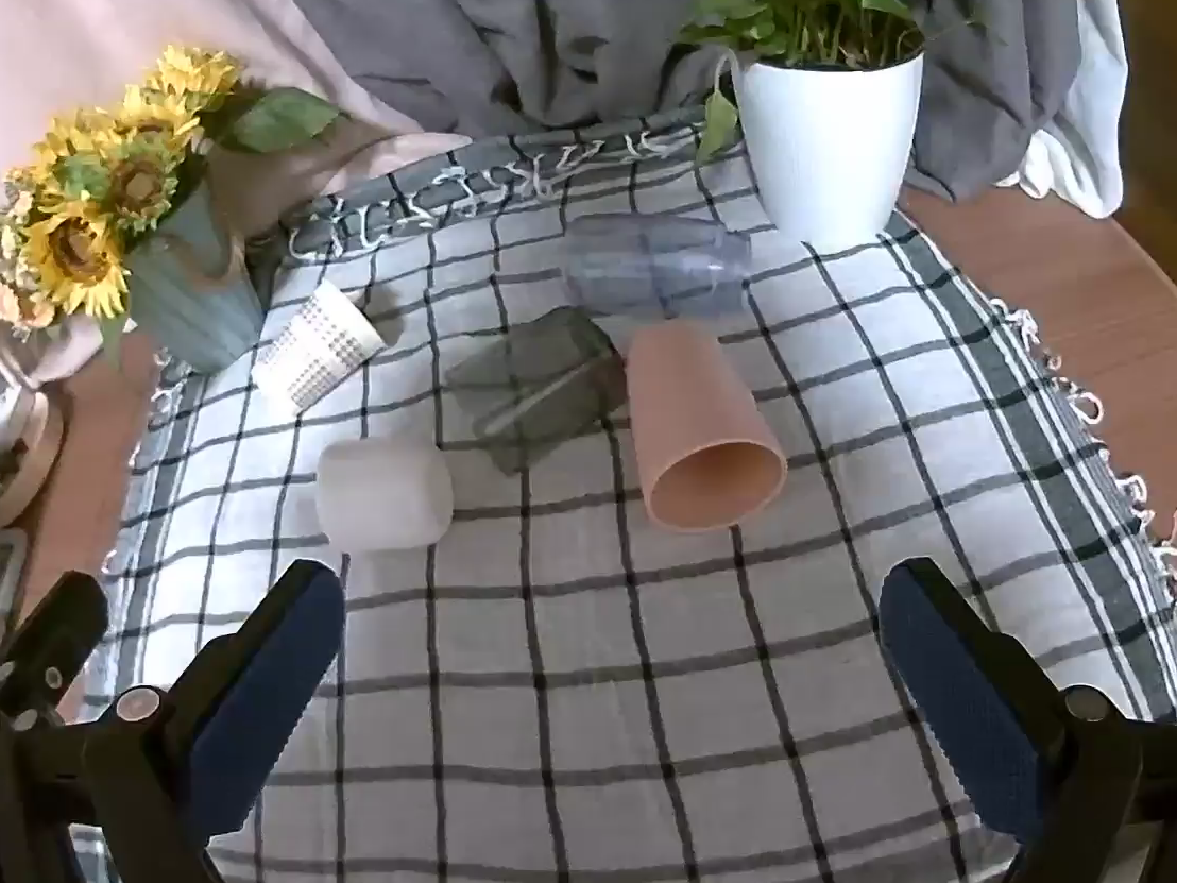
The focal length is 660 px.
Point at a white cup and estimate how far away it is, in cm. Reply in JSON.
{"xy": [386, 492], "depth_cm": 33.9}
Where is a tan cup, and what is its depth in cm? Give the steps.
Pixel: (734, 478)
Edge pixels: (682, 320), (724, 526)
Span in the image = √((724 − 682)² + (526 − 320)²) = 210 px
True span ≈ 11.9 cm
Depth = focal length × true span / span in the image = 660 × 11.9 / 210 = 37.4 cm
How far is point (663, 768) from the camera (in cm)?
26.9
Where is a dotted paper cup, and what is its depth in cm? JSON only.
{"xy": [326, 339], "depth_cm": 44.8}
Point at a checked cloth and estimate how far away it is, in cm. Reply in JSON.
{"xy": [586, 736], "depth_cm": 28.6}
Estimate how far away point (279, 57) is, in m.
0.48
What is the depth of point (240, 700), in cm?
7.1
